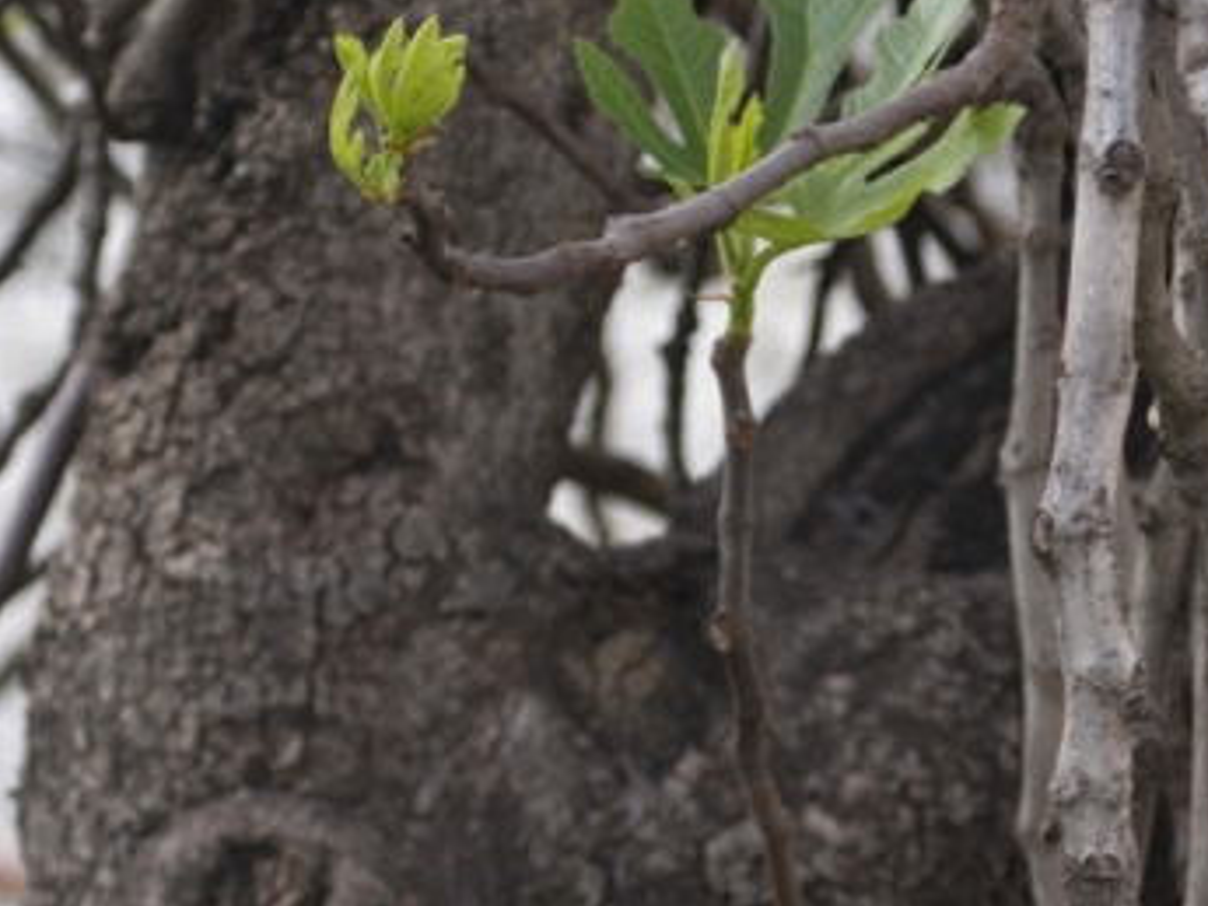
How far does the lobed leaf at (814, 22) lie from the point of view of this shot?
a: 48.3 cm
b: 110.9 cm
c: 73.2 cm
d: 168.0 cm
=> b
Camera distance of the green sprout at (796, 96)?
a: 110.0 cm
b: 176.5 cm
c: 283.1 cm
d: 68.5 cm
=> a
